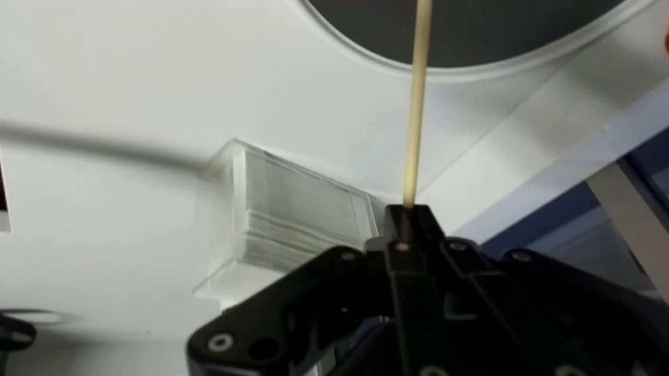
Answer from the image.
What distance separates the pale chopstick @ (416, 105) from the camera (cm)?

17.8 centimetres

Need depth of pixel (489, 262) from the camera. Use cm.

12.2 centimetres

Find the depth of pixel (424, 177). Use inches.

24.9 inches

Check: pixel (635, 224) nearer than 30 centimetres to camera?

no

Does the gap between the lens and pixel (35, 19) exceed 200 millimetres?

yes

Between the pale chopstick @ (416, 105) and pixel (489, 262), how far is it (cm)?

8.5 centimetres

